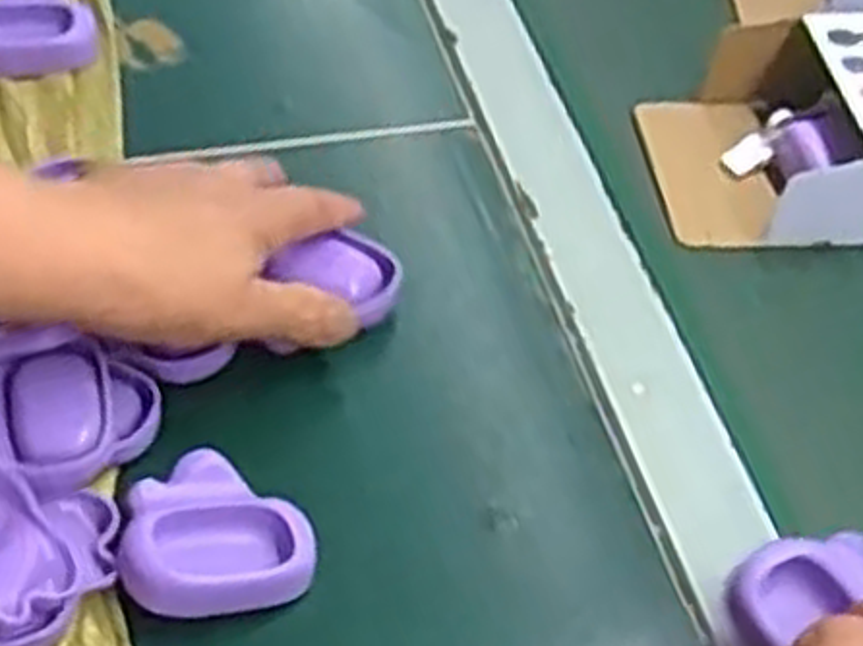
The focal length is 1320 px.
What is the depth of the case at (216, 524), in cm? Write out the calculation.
Endpoints: (117, 544), (317, 545)
Real size ≈ 6.7 cm
Apparent size = √((317 − 117)² + (545 − 544)²) = 200 px
Distance from the camera = focal length × real size / apparent size = 1320 × 6.7 / 200 = 44.2 cm
